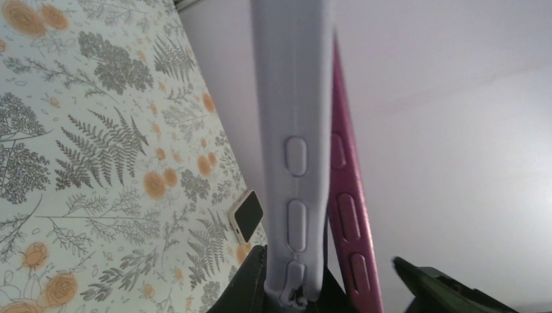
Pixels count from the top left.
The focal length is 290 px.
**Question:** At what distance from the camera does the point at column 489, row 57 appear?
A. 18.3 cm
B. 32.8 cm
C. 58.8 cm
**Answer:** C.

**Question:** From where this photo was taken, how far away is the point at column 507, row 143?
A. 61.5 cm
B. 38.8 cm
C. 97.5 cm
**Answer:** A.

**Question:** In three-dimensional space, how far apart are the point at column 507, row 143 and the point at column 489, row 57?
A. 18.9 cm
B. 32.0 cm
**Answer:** A.

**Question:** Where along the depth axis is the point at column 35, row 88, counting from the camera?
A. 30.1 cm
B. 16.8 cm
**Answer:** A.

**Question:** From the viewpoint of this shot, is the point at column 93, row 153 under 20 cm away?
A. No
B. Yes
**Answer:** A.

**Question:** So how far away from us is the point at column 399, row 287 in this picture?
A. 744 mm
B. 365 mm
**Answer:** A.

